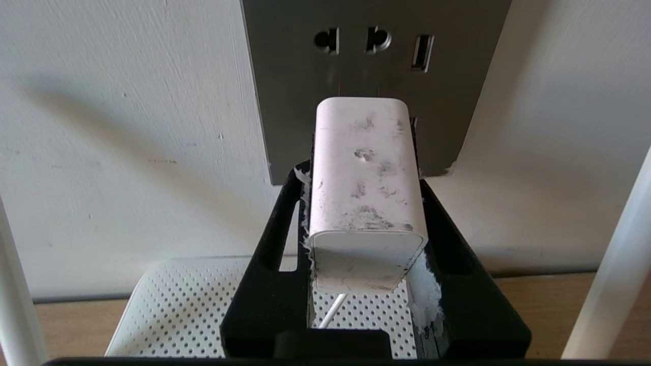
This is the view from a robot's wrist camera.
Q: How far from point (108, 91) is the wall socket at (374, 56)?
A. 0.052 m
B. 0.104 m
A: B
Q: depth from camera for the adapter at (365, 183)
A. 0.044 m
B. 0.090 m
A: B
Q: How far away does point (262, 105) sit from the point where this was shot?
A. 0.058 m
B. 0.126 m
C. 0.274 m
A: B
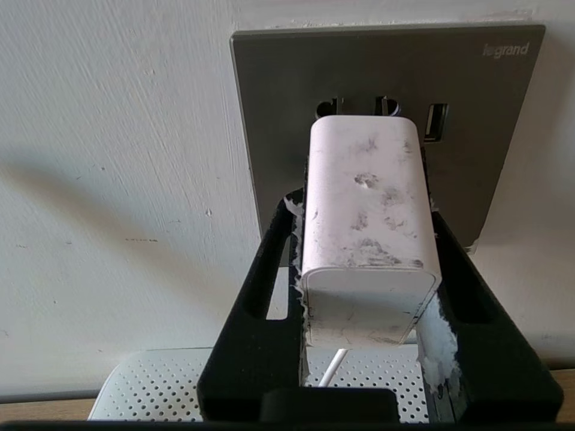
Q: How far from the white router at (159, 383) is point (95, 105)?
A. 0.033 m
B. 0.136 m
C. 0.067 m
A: B
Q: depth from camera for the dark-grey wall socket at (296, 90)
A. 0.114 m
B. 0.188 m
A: A
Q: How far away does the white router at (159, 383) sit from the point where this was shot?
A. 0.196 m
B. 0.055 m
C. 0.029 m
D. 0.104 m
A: A
